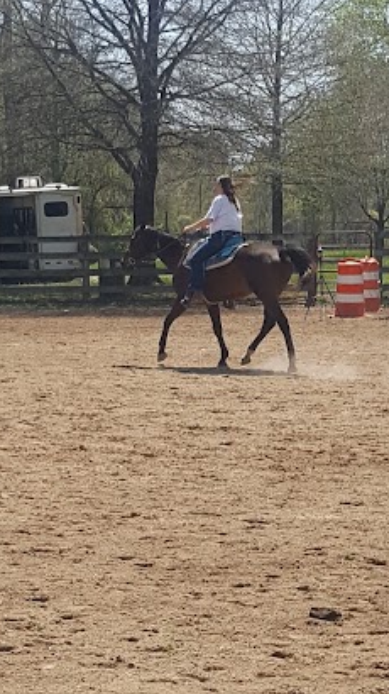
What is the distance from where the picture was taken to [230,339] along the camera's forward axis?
20.7 m

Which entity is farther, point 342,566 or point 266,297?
point 266,297

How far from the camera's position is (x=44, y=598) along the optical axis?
6.57 meters

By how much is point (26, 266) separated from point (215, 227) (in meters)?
18.7

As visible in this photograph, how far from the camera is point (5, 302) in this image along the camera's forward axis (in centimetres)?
2977

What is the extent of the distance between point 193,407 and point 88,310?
15.4 metres

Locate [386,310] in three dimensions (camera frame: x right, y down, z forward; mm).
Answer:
(3427, -651, 26716)

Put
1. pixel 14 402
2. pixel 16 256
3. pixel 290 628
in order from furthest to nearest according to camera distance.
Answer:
pixel 16 256 > pixel 14 402 > pixel 290 628

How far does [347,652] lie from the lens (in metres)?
5.73

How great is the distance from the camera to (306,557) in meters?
7.33

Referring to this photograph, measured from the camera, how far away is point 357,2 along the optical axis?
131 feet

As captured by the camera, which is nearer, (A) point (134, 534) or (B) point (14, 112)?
(A) point (134, 534)

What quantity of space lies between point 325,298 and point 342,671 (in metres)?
22.9

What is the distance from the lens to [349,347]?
19.0 metres

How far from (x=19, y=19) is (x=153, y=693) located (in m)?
26.5

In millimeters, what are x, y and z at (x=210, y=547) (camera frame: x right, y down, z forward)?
(80, 1007, 7544)

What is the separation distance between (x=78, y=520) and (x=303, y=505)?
1.31 meters

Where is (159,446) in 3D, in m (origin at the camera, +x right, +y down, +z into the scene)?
(-0.25, 0.71, 10.79)

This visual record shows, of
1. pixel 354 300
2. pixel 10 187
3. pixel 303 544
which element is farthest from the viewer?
pixel 10 187

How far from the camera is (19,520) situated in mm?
8247

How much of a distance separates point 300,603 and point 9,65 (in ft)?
82.9

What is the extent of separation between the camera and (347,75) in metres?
32.3

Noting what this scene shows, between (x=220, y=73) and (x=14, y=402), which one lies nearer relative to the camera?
(x=14, y=402)
